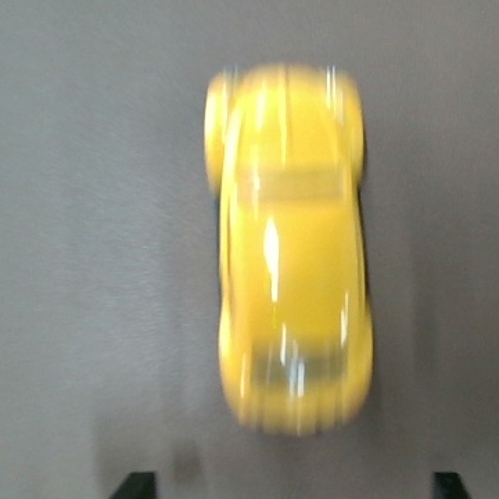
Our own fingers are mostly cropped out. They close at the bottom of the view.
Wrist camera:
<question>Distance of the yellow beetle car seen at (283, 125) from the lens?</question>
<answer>0.136 m</answer>
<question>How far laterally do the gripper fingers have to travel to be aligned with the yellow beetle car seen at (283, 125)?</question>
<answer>left by 0.001 m</answer>
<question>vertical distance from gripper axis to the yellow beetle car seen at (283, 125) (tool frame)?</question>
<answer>up by 0.105 m</answer>
